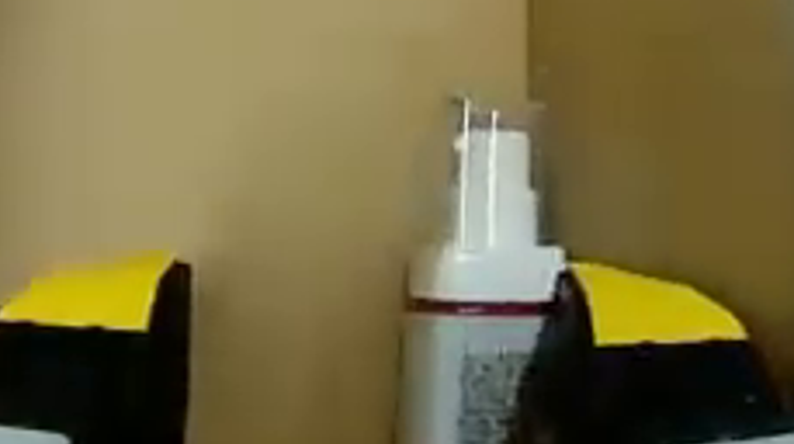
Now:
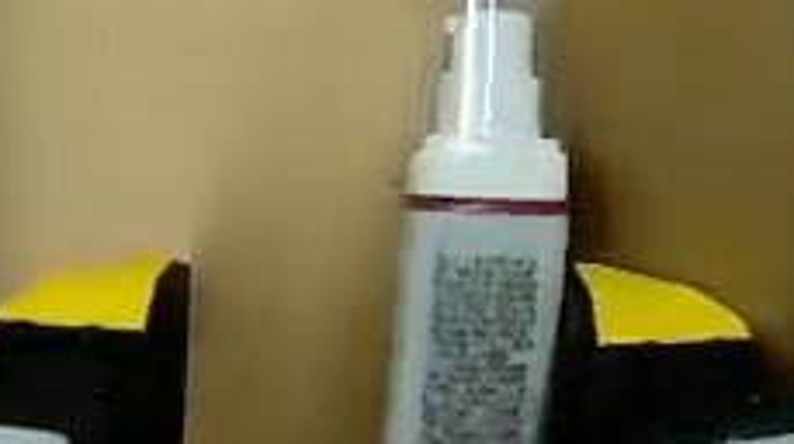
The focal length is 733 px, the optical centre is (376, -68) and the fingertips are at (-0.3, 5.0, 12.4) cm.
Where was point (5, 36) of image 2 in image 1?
[21, 88]
